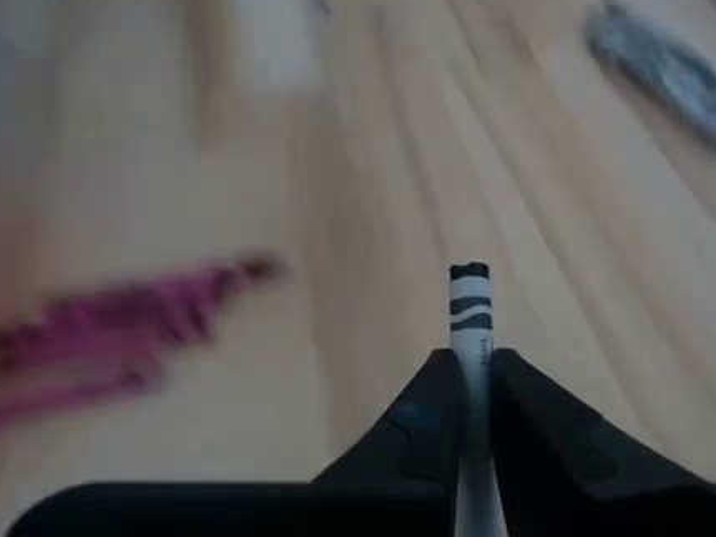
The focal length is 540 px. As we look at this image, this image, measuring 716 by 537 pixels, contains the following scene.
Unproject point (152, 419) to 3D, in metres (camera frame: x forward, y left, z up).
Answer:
(0.181, 0.066, -0.049)

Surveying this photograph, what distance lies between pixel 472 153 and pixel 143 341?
0.140 m

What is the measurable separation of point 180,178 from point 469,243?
0.130 m

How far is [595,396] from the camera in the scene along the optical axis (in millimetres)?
150

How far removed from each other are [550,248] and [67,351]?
0.564 feet

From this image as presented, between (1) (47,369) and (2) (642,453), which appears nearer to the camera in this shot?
(2) (642,453)

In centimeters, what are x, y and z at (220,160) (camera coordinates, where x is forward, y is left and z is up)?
(24.3, 5.9, 4.7)

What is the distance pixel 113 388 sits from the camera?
18.9 cm

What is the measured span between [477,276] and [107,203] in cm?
19.1

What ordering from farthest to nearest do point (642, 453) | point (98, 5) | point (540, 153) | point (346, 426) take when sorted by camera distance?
point (98, 5), point (540, 153), point (346, 426), point (642, 453)

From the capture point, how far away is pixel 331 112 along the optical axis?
0.245 metres

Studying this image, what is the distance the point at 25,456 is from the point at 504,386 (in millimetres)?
168

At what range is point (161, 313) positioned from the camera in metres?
0.198

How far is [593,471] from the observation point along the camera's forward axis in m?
0.057

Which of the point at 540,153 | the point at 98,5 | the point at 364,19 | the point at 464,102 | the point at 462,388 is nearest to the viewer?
the point at 462,388

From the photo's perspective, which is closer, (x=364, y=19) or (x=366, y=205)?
(x=366, y=205)

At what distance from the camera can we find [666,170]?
18.8cm

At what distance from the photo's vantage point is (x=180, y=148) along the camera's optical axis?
0.253m

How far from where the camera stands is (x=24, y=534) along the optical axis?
0.126 feet

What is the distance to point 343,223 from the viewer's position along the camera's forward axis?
0.208 metres

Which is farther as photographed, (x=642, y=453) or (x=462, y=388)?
(x=462, y=388)

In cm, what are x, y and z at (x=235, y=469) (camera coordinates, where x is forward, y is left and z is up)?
(16.5, 3.6, -6.0)

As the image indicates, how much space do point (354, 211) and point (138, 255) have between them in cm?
8.7
